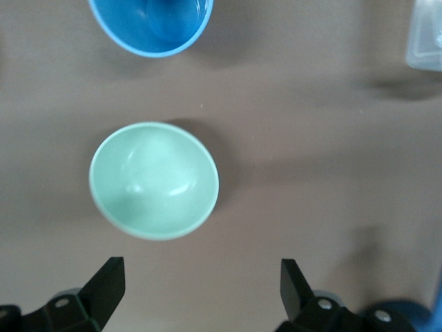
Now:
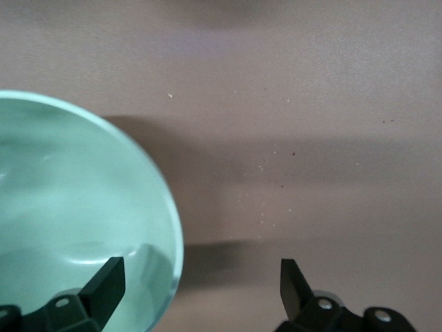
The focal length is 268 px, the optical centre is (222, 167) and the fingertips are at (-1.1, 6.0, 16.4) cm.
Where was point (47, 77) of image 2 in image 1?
[139, 106]
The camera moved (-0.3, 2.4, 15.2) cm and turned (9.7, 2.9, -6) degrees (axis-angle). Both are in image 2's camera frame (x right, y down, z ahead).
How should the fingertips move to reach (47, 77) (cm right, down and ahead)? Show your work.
In image 1: (139, 106)
Lens distortion: small
Without the rotation = (139, 106) rotated by (-9.7, -2.9, 6) degrees = (131, 143)
Disparity in x = 131 - 47 = 84 px
Pixels from centre = 131 - 222 = -91 px
Depth = (focal length · move right - pixels from centre · move ahead) / disparity = (268 · (-0.3) - (-91) · 15.2) / 84 = (-80.4 - (-1383.2)) / 84 = 1302.8 / 84 = 15.5 cm
Right of the camera ≈ -10.3 cm
Down from the camera ≈ -5.2 cm
From the fingertips = (right, down, depth) - fingertips = (-10.3, -5.2, 15.5) - (-1.1, 6.0, 16.4) = (-9.2, -11.2, -0.9) cm
Is that point where the fingertips would close? no
